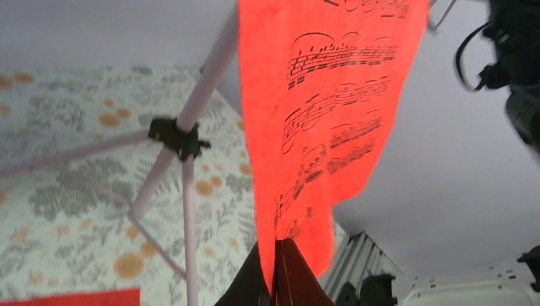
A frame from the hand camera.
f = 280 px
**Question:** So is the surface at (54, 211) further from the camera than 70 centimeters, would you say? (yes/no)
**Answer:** no

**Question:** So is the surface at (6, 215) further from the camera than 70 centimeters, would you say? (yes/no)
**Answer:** no

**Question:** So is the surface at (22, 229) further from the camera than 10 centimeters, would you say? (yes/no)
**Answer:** yes

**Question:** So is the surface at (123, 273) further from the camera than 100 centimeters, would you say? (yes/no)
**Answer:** no

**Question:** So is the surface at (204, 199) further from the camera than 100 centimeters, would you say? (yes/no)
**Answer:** no

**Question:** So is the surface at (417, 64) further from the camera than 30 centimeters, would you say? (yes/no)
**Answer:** yes

